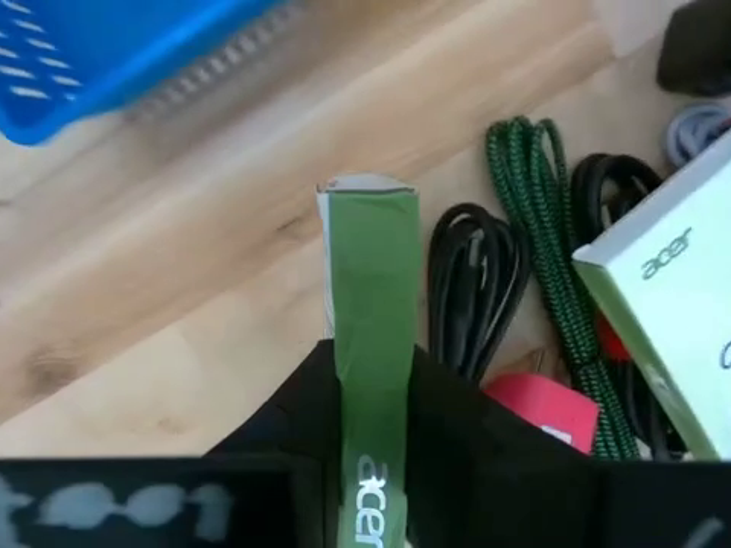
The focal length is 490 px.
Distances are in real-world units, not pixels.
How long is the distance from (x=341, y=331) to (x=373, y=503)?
32 mm

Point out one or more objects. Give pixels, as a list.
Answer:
- green braided cord (539,227)

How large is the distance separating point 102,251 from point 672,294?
8.18 inches

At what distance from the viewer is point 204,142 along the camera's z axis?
19.0 centimetres

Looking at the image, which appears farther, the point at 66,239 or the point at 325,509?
the point at 66,239

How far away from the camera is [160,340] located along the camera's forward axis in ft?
0.667

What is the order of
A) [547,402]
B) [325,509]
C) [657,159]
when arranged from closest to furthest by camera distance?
[325,509]
[547,402]
[657,159]

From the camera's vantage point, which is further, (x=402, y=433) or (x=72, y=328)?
(x=72, y=328)

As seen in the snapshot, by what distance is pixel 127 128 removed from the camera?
7.36 inches

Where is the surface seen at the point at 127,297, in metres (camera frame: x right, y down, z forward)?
(-0.100, 0.010, 0.199)

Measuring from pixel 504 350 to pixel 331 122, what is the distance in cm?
11.8

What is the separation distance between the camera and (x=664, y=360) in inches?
6.57

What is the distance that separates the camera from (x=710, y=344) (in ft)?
0.557

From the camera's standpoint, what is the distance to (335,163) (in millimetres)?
196

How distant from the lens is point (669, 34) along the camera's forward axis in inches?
7.62

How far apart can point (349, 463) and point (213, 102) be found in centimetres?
15.4

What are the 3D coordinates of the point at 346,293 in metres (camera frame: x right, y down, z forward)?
(-0.003, 0.003, 0.081)

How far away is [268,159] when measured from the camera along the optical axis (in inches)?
7.61
